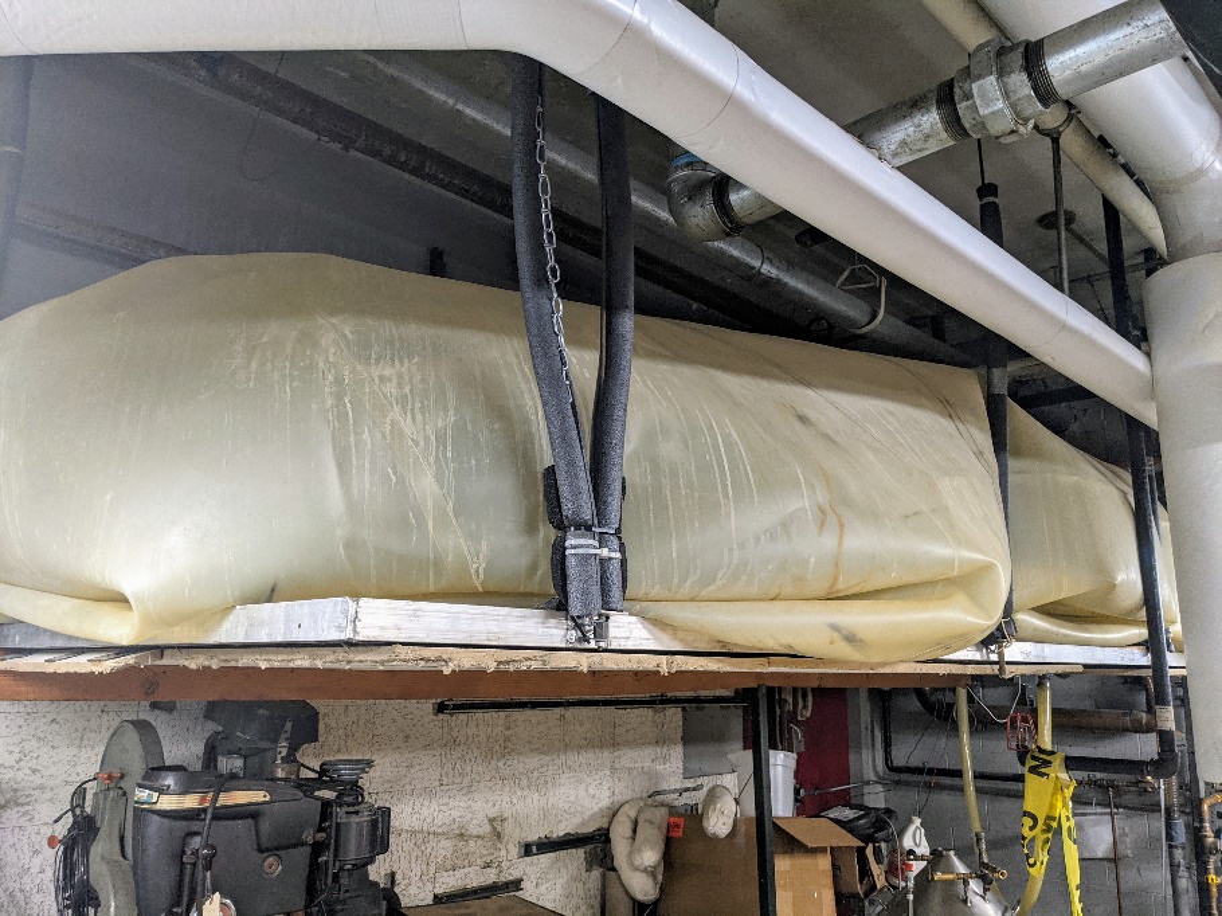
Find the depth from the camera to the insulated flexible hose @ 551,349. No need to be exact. Around 1.7 meters.
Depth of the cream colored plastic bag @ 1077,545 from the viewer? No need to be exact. 2.9 meters.
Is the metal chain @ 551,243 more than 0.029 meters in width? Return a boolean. false
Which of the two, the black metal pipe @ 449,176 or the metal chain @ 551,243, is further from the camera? It would be the black metal pipe.
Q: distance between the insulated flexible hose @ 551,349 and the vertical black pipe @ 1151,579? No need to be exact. Straight line: 2.1 meters.
